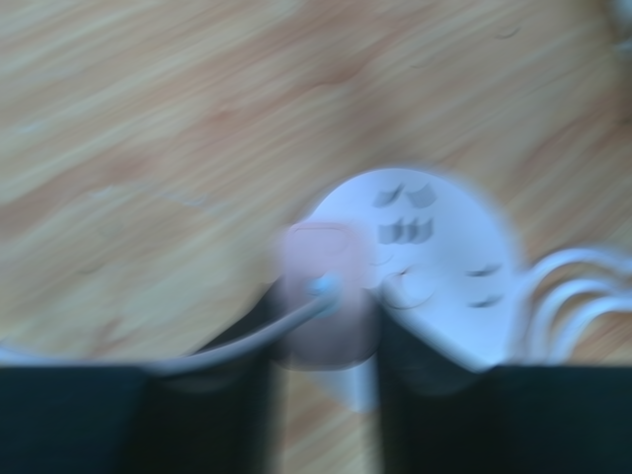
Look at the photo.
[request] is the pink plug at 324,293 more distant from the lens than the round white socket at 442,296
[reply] No
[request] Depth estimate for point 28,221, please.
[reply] Close to 0.181 metres.
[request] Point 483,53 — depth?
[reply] That's 0.220 metres.
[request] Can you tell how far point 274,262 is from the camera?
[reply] Its depth is about 0.193 metres.
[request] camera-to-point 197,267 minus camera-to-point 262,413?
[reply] The gap is 0.108 metres.
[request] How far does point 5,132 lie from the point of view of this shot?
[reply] 0.184 metres, roughly.
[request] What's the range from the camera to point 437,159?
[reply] Point 437,159 sits about 0.209 metres away.
